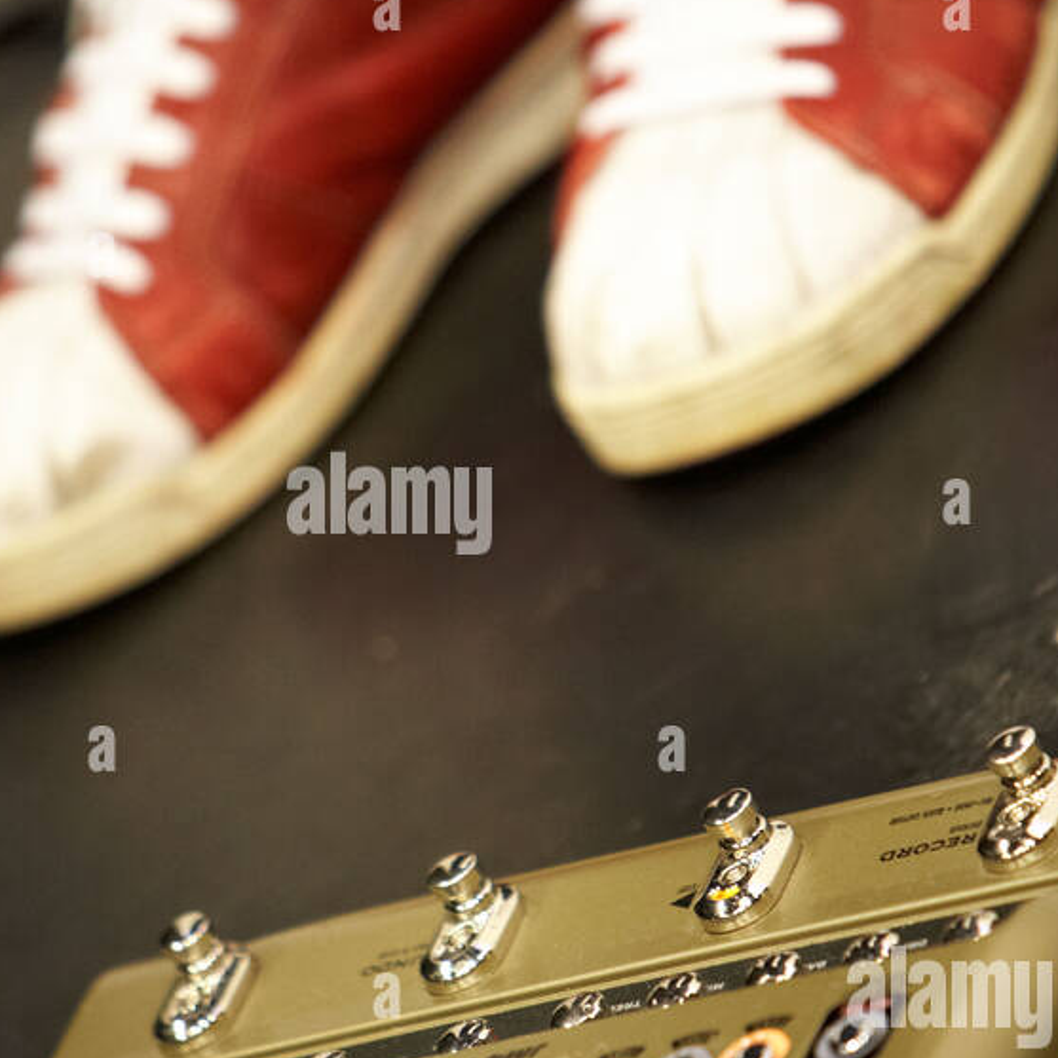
The camera is separated from the white rubber toe cap at 711,247 by one hundred seven centimetres.
Relative to the camera, point 831,732 sits at a depth of ninety-nine centimetres.
Point 2,340 has a depth from the camera of one hundred twenty centimetres.
The estimated distance from point 806,846 to point 831,732 is twelve centimetres.
In camera coordinates, point 806,846 has a depth of eighty-seven centimetres.
